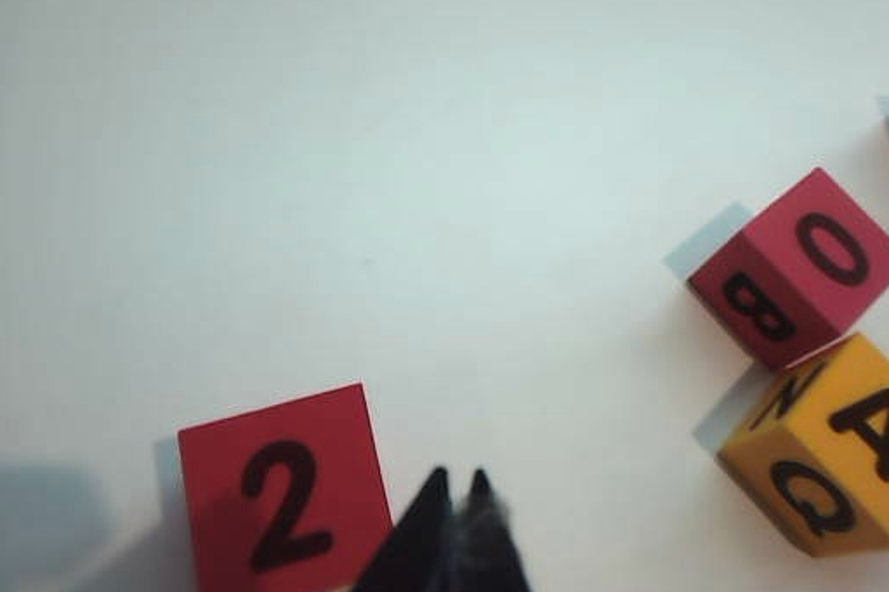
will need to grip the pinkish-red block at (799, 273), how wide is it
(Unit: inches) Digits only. 2.8
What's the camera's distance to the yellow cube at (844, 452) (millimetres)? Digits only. 258
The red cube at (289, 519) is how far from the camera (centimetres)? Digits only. 21.1
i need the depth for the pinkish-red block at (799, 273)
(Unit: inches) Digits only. 11.3
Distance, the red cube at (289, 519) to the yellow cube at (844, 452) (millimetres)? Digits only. 173
